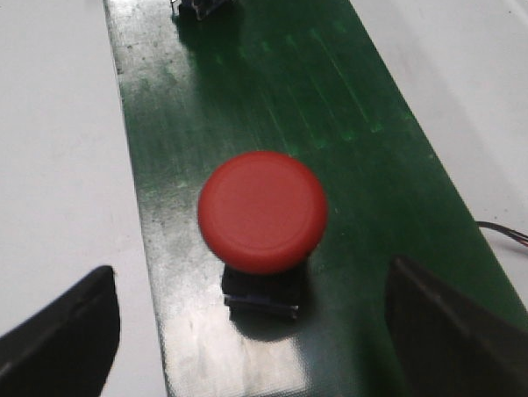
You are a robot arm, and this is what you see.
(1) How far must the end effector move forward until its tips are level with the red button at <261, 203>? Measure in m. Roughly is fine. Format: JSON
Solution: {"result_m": 0.02}
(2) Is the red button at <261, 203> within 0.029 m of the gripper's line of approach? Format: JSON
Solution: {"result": true}
